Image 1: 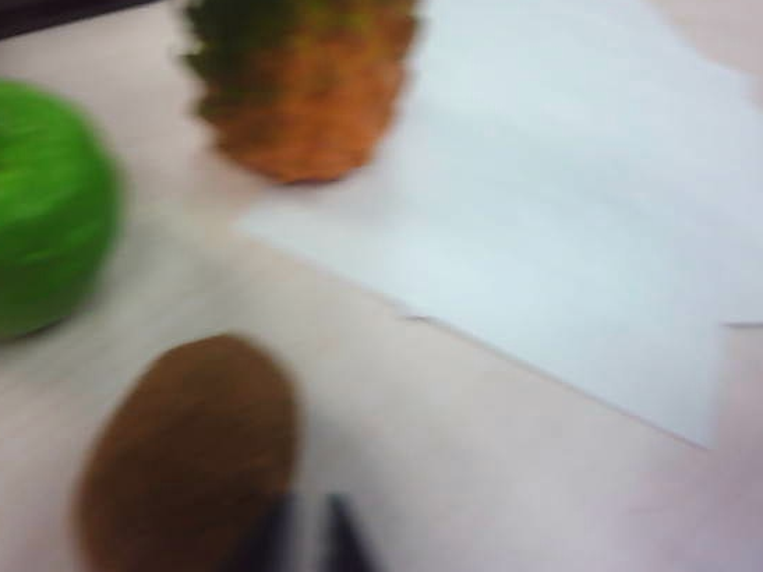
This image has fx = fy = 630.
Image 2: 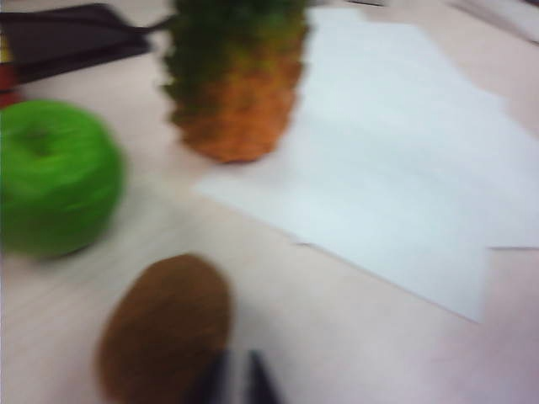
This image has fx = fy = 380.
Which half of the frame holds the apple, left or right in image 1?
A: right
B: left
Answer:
B
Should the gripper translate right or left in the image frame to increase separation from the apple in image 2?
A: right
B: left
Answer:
A
